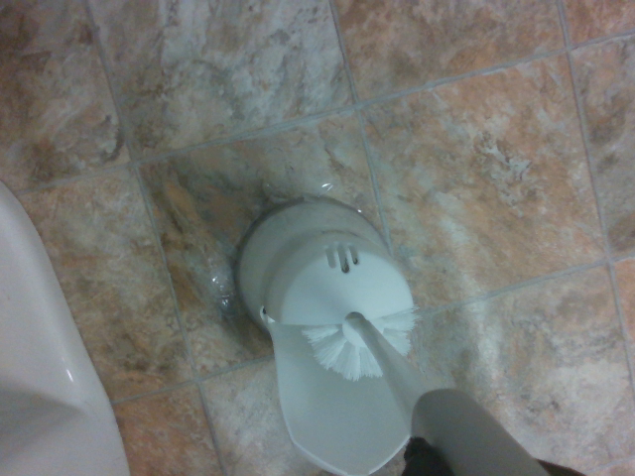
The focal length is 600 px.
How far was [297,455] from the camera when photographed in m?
0.562

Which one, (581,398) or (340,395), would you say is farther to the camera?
(581,398)

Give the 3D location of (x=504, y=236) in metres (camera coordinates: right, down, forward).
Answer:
(0.172, 0.004, 0.561)

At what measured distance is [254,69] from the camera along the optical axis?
0.522 meters

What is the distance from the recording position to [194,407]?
54.6 cm

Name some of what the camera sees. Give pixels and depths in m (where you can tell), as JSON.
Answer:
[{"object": "floor", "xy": [477, 149], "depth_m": 0.549}, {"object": "brush", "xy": [359, 349]}]

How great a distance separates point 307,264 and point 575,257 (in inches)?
12.39

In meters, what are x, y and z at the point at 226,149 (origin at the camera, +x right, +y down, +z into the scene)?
(-0.081, -0.072, 0.527)

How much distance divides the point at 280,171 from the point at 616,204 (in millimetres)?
317

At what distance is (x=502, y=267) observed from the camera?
56.3cm

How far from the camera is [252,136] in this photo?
52.8cm

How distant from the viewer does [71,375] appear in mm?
516

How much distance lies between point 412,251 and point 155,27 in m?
0.296

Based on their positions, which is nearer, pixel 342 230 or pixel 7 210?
pixel 342 230

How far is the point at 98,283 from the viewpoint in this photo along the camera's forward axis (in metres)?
0.528

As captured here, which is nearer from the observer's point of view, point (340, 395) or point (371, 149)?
point (340, 395)

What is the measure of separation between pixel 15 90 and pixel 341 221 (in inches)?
11.42

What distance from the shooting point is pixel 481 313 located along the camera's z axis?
56.5cm
